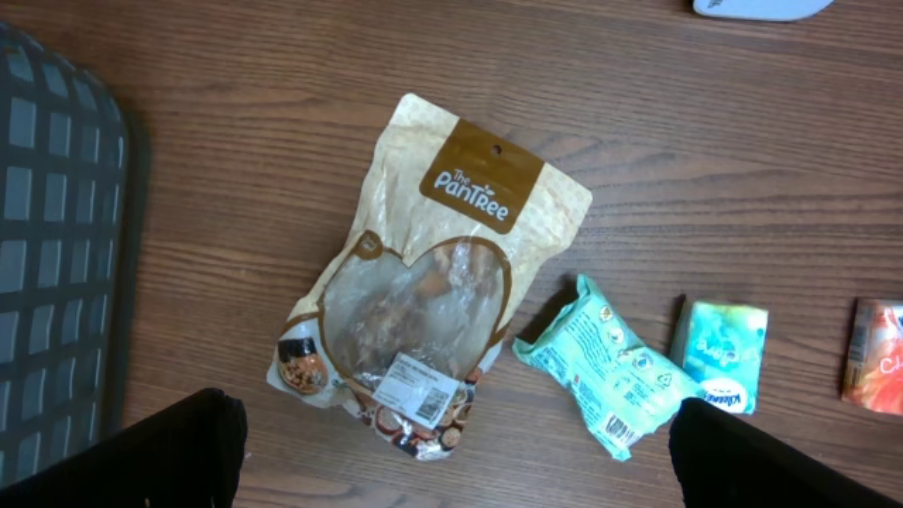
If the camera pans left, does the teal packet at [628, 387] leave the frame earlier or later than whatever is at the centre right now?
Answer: earlier
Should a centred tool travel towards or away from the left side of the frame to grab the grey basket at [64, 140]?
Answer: towards
